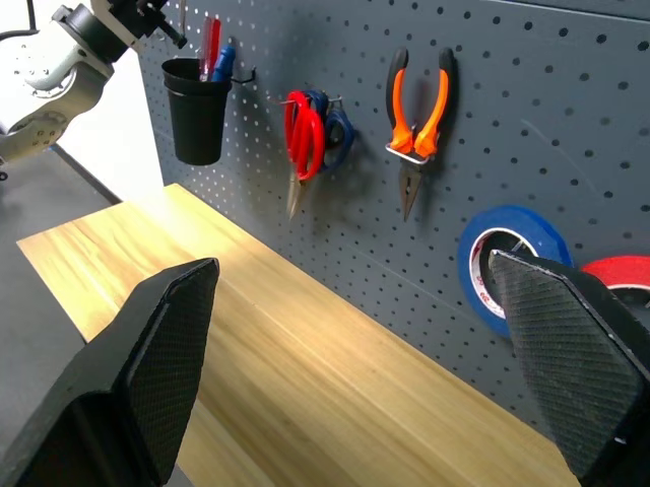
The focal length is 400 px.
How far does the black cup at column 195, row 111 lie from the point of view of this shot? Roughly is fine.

0.48 m

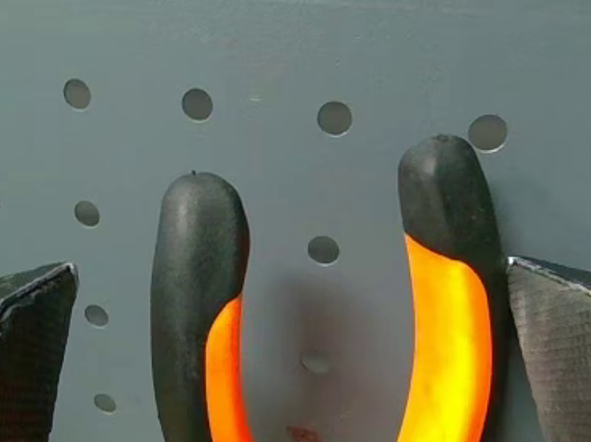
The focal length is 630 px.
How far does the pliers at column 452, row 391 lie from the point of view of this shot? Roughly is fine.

0.11 m

